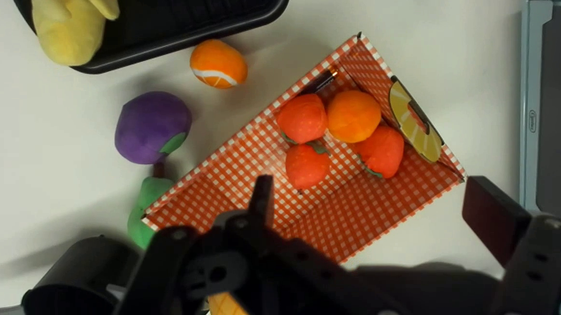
Query: For a two-finger grasp, how wide is the round orange toy @ (353, 116), in cm? Leave out the unit.
Result: 5.5
Query: distance camera the smaller orange segment-marked toy @ (218, 64)
Use cm. Leave out the unit.
Result: 33.8
Query: More than 10 cm wide: is that true of the smaller orange segment-marked toy @ (218, 64)? True or false?
Result: false
Query: Estimate the true distance between the smaller orange segment-marked toy @ (218, 64) and the round orange toy @ (353, 116). Use cm. Leave out the unit.
Result: 14.3
Query: Looking at this photo, what's the depth of the round orange toy @ (353, 116), in cm? Leave out the unit.
Result: 36.3
